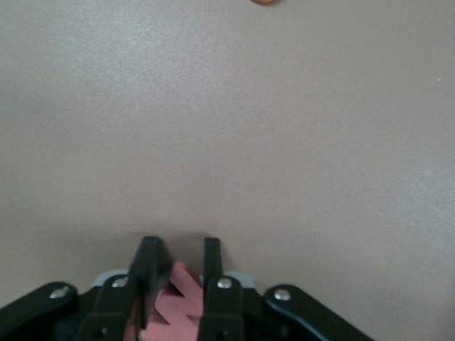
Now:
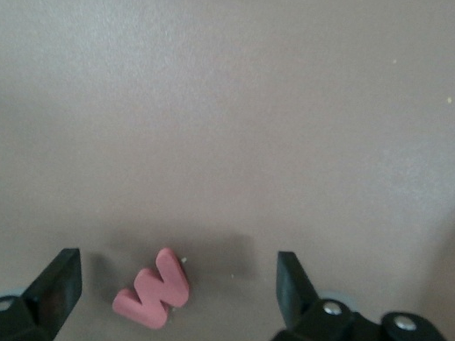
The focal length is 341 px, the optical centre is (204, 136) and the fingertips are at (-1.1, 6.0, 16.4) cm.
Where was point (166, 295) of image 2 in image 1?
[190, 309]
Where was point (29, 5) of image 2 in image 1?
[69, 13]
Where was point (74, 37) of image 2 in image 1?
[113, 45]
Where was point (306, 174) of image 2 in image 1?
[343, 191]
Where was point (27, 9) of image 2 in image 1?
[67, 16]
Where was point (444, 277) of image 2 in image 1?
out of view
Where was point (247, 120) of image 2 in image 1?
[285, 135]
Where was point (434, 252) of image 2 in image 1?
out of view
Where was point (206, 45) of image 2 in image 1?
[246, 57]
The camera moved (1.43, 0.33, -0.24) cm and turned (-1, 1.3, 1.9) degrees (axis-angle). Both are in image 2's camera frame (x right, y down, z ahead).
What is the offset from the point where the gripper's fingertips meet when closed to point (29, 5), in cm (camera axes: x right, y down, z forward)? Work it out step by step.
In image 1: (69, 13)
Lens distortion: small
With the camera's turn undone = (69, 13) rotated by (1, -1.3, -1.9) degrees = (55, 10)
Parallax in x = 55 − 29 = 26 px
Pixels from centre = 55 − 204 = -149 px
Depth = (focal length × move right − pixels from centre × move ahead) ÷ parallax = (341 × 1.43 − (-149) × (-0.24)) ÷ 26 = (487.63 − 35.76) ÷ 26 = 451.87 ÷ 26 = 17.4 cm
Right of the camera = (x − centre x) × depth ÷ focal length = (29 − 204) × 17.4 ÷ 341 = -8.9 cm
Down from the camera = (y − centre y) × depth ÷ focal length = (5 − 136) × 17.4 ÷ 341 = -6.7 cm
From the fingertips = (right, down, depth) − fingertips = (-8.9, -6.7, 17.4) − (-1.1, 6.0, 16.4) = (-7.8, -12.7, 1.0) cm
If I closed now, would that point be between the fingertips? no
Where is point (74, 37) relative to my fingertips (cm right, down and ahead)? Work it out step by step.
In image 1: (113, 45)
Lens distortion: small
With the camera's turn undone = (113, 45) rotated by (1, -1.3, -1.9) degrees = (101, 41)
Parallax in x = 101 − 74 = 27 px
Pixels from centre = 101 − 204 = -103 px
Depth = (focal length × move right − pixels from centre × move ahead) ÷ parallax = (341 × 1.43 − (-103) × (-0.24)) ÷ 27 = (487.63 − 24.72) ÷ 27 = 462.91 ÷ 27 = 17.1 cm
Right of the camera = (x − centre x) × depth ÷ focal length = (74 − 204) × 17.1 ÷ 341 = -6.5 cm
Down from the camera = (y − centre y) × depth ÷ focal length = (37 − 136) × 17.1 ÷ 341 = -5.0 cm
From the fingertips = (right, down, depth) − fingertips = (-6.5, -5.0, 17.1) − (-1.1, 6.0, 16.4) = (-5.4, -11.0, 0.7) cm
If I closed now, would that point be between the fingertips? no
